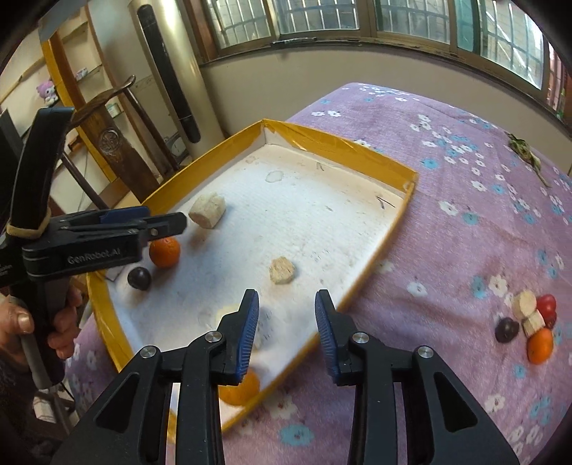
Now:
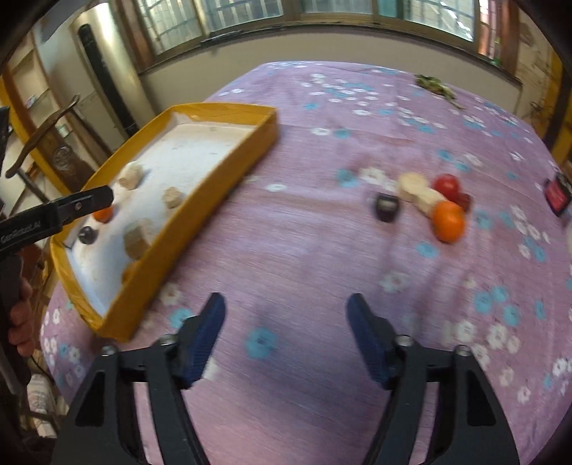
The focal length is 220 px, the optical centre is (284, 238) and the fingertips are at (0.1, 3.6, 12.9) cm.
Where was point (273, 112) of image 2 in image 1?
[416, 179]
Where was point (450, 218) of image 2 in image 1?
[545, 348]
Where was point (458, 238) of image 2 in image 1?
[542, 361]
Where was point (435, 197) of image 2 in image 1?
[540, 322]
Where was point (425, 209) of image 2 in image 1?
[529, 332]
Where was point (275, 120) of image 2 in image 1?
[413, 188]
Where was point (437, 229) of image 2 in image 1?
[530, 351]
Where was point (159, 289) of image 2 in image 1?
[265, 395]
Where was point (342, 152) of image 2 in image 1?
[474, 248]
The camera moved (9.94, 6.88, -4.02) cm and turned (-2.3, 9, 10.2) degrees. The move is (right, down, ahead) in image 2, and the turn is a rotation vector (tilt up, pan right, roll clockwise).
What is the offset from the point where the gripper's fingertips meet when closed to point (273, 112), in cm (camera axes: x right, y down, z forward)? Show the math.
Match in image 1: (416, 179)
Lens distortion: too large to triangulate
Depth ≈ 23.6 cm
Right of the camera ≈ -1.3 cm
Down from the camera ≈ -15.3 cm
From the fingertips = (right, down, depth) - fingertips = (-1.3, -15.3, 23.6) - (0.1, 3.6, 12.9) = (-1.4, -18.9, 10.7) cm
Between the fingers? no
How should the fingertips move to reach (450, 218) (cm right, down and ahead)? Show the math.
Match in image 1: (545, 348)
Lens distortion: too large to triangulate
Depth ≈ 13.9 cm
Right of the camera ≈ 13.3 cm
Down from the camera ≈ -1.6 cm
From the fingertips = (right, down, depth) - fingertips = (13.3, -1.6, 13.9) - (0.1, 3.6, 12.9) = (13.2, -5.2, 1.0) cm
Between the fingers? no
